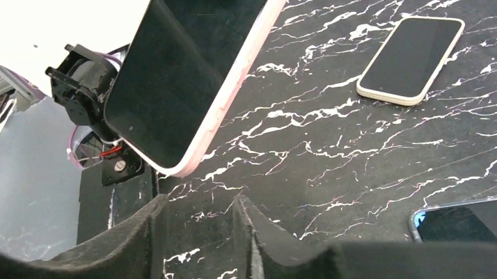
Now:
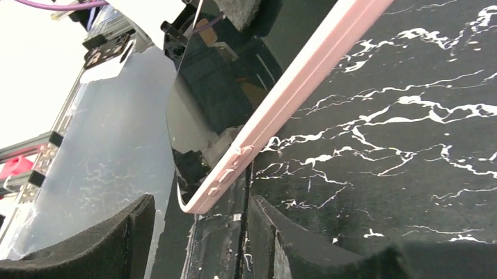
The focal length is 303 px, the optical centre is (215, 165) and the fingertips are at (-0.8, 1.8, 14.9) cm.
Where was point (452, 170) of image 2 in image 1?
[315, 158]
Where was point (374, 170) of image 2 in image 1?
[262, 171]
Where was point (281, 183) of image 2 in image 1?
[187, 201]
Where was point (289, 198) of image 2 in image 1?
[197, 212]
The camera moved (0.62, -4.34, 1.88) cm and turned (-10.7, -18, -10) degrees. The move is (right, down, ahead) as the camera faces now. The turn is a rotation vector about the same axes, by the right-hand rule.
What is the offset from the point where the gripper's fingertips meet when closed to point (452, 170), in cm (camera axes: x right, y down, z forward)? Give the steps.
In image 1: (315, 158)
Lens distortion: small
Without the rotation = (315, 158) rotated by (10.7, 18, 10) degrees = (445, 125)
Parallax in y = 125 - 170 = -45 px
Pixels from centre = 125 - 165 = -40 px
Depth = (focal length * move down - pixels from centre * move ahead) / parallax = (303 * (-4.34) - (-40) * 1.88) / (-45) = (-1315.02 - (-75.2)) / (-45) = -1239.82 / (-45) = 27.6 cm
Right of the camera ~ 21.9 cm
Down from the camera ~ 0.5 cm
Offset = (right, down, depth) - fingertips = (21.9, 0.5, 27.6) - (-0.8, 1.8, 14.9) = (22.7, -1.3, 12.7) cm
Between the fingers? no
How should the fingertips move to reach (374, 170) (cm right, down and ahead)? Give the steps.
In image 1: (262, 171)
Lens distortion: small
Without the rotation = (262, 171) rotated by (10.7, 18, 10) degrees = (372, 130)
Parallax in y = 130 - 170 = -40 px
Pixels from centre = 130 - 165 = -35 px
Depth = (focal length * move down - pixels from centre * move ahead) / parallax = (303 * (-4.34) - (-35) * 1.88) / (-40) = (-1315.02 - (-65.8)) / (-40) = -1249.22 / (-40) = 31.2 cm
Right of the camera = (x - centre x) * depth / focal length = (374 - 215) * 31.2 / 303 = 16.4 cm
Down from the camera = (y - centre y) * depth / focal length = (170 - 165) * 31.2 / 303 = 0.5 cm
Offset = (right, down, depth) - fingertips = (16.4, 0.5, 31.2) - (-0.8, 1.8, 14.9) = (17.2, -1.3, 16.3) cm
Between the fingers? no
